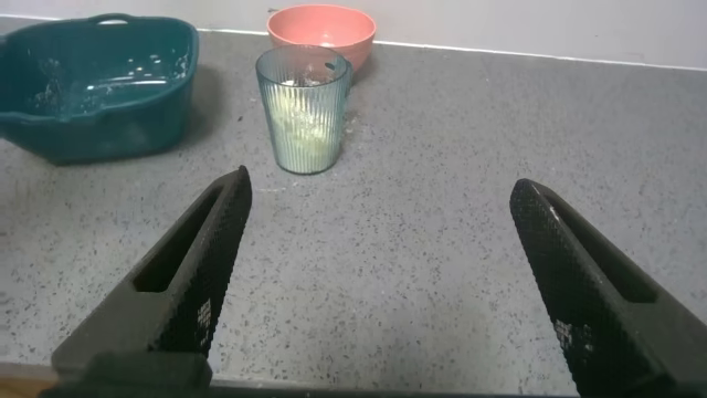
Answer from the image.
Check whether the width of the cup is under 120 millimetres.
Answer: yep
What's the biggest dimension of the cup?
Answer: ~133 millimetres
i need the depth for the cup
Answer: ~378 millimetres
